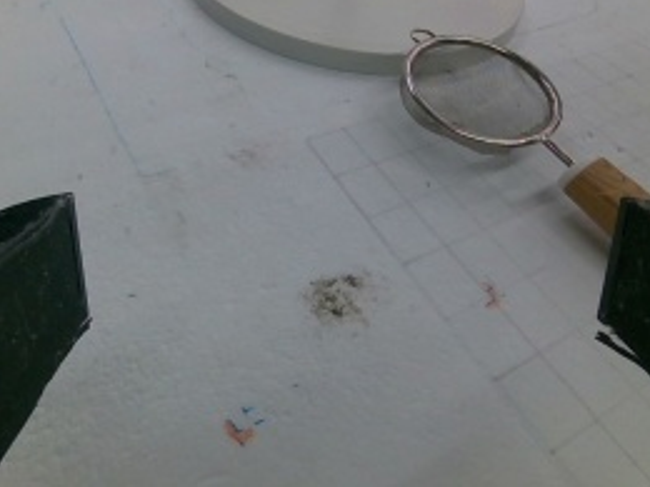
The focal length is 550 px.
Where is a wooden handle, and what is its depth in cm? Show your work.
Pixel: (601, 183)
Edge pixels: (586, 214), (625, 175)
Apparent size = √((625 - 586)² + (214 - 175)²) = 55 px
Actual size ≈ 2.0 cm
Distance from the camera = focal length × actual size / apparent size = 550 × 2.0 / 55 = 20.0 cm
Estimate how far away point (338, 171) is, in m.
0.225
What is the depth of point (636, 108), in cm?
27.8
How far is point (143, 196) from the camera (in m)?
0.205
